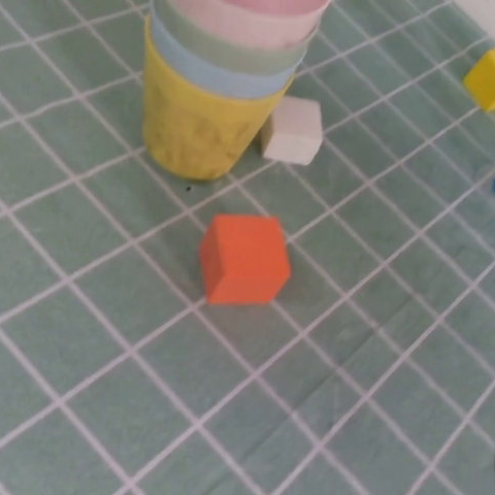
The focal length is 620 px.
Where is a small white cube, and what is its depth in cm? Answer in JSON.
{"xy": [294, 130], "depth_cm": 38.6}
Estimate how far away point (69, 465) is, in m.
0.269
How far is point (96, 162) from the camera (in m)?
0.352
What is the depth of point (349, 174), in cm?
42.3
